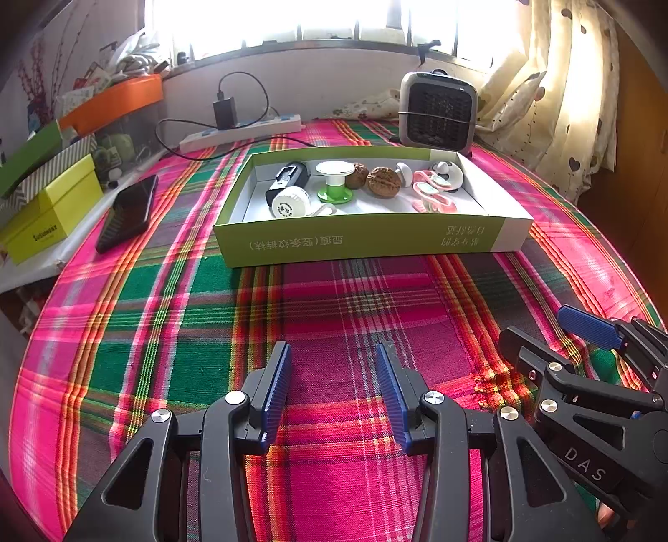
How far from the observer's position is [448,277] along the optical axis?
164 millimetres

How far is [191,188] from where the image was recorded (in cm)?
27.5

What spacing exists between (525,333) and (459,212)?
0.491 ft

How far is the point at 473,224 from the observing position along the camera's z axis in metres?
0.158

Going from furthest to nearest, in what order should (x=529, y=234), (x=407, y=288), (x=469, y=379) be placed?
(x=529, y=234), (x=407, y=288), (x=469, y=379)

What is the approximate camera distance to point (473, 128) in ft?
0.961

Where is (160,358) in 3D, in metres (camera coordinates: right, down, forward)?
(-0.103, 0.044, 0.123)

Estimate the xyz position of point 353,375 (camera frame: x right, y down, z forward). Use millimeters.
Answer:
(10, 45, 120)

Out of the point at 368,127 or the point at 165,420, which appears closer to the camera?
the point at 165,420

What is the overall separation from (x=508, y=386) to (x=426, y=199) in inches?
6.22

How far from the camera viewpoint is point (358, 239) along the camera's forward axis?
161mm

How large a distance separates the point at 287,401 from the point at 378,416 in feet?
0.140

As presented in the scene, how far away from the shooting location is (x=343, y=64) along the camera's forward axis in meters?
0.455

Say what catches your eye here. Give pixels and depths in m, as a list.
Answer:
- white power strip (242, 133): 0.416 m
- black phone (127, 212): 0.231 m
- white round gadget (446, 173): 0.244 m
- grey heater (436, 110): 0.290 m

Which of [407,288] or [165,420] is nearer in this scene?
[165,420]

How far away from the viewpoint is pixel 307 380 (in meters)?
0.118

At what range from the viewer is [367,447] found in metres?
0.096

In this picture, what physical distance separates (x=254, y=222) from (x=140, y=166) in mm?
513
